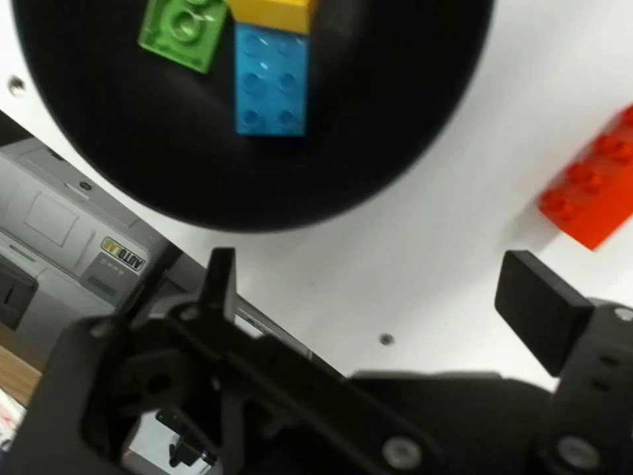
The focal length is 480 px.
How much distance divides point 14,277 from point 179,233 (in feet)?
2.634

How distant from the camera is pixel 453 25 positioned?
17.6 cm

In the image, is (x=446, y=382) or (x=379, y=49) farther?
(x=379, y=49)

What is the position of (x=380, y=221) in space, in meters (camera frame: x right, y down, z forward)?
(0.034, -0.009, 0.261)

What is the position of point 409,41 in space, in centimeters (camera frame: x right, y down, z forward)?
(3.8, -8.0, 20.1)

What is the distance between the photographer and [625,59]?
0.224 metres

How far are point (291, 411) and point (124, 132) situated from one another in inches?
6.82

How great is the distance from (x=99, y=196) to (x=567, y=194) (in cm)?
96.1

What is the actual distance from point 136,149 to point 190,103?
4.1 cm

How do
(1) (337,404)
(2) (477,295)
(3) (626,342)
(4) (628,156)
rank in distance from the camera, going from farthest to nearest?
(2) (477,295) → (4) (628,156) → (3) (626,342) → (1) (337,404)

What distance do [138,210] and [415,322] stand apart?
0.171 meters

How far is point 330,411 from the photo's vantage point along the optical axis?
75 millimetres

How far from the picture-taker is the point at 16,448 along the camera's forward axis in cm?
7.2

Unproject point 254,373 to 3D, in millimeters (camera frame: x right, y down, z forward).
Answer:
(-11, 24, 85)

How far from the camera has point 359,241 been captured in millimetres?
266

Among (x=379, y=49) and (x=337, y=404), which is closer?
(x=337, y=404)

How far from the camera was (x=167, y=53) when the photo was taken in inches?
8.60

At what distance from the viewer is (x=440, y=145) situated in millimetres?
243

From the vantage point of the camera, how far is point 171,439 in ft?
2.759

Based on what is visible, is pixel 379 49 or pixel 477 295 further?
pixel 477 295

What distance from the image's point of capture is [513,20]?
222 mm

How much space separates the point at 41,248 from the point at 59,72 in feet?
2.959

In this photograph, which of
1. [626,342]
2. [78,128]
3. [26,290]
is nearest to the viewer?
[626,342]
